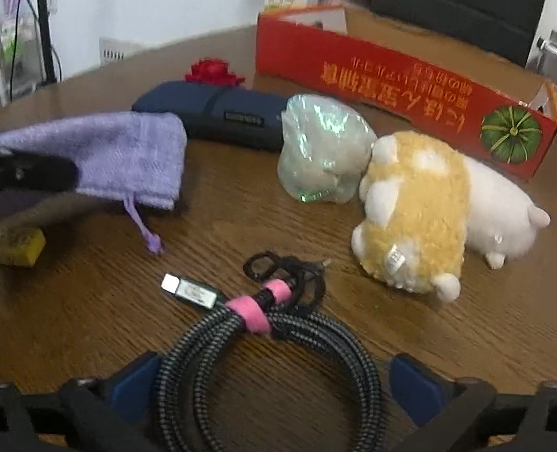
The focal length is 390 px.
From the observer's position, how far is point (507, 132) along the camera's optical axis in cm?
31.1

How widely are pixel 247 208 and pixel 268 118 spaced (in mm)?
77

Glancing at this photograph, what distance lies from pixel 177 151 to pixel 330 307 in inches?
4.81

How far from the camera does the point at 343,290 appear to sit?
7.84 inches

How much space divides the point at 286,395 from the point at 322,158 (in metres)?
0.135

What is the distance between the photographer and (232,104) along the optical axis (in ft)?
0.948

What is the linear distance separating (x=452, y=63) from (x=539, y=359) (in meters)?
0.460

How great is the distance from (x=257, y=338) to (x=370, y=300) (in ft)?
0.208

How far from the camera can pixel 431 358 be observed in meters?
0.171

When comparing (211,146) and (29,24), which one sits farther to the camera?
(29,24)

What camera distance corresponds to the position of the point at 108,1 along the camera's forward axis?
1036 millimetres

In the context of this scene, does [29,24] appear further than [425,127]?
Yes

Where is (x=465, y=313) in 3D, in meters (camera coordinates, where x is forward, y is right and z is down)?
(0.194, 0.103, 0.046)

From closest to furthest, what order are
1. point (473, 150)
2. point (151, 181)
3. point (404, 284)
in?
1. point (404, 284)
2. point (151, 181)
3. point (473, 150)

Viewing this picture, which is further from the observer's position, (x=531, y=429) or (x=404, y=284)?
(x=404, y=284)

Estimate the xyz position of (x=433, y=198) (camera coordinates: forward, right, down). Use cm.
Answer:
(17.8, 7.4, -1.4)

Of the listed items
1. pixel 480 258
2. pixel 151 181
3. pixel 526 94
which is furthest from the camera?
pixel 526 94

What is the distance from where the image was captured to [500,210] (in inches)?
8.00

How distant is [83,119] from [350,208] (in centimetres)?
17.0

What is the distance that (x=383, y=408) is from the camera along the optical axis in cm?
12.7

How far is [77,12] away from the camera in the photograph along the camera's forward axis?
1153mm

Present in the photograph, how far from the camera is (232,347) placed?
16.6 cm

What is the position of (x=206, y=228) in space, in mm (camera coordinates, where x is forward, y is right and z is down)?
(224, -41, 1)
